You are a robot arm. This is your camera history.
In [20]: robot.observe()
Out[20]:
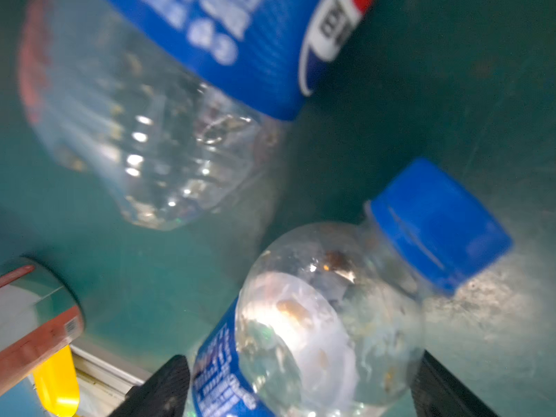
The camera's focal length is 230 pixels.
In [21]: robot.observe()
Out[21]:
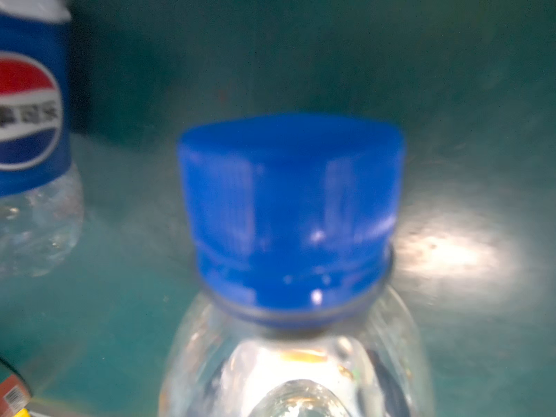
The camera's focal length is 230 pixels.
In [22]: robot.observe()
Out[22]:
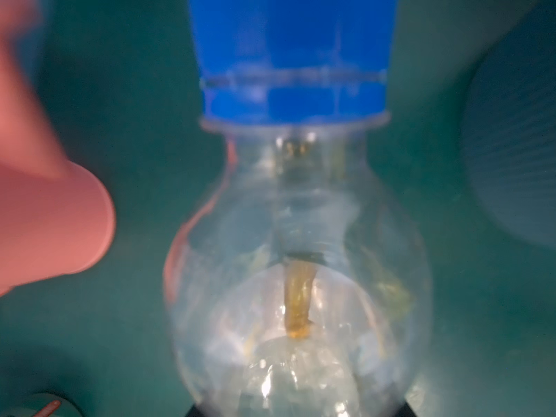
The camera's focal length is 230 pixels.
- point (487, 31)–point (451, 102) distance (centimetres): 6.1
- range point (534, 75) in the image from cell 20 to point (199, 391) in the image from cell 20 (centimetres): 14.1
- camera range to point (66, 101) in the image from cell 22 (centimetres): 22.6
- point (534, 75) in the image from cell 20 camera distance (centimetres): 6.6
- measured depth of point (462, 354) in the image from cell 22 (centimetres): 19.7
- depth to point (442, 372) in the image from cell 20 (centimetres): 7.0
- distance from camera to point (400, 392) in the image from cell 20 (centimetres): 6.3
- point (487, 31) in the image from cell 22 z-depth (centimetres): 20.1
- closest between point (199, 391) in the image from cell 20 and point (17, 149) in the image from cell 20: point (199, 391) in the image from cell 20
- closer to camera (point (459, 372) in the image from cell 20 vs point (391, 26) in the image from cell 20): point (391, 26) in the image from cell 20
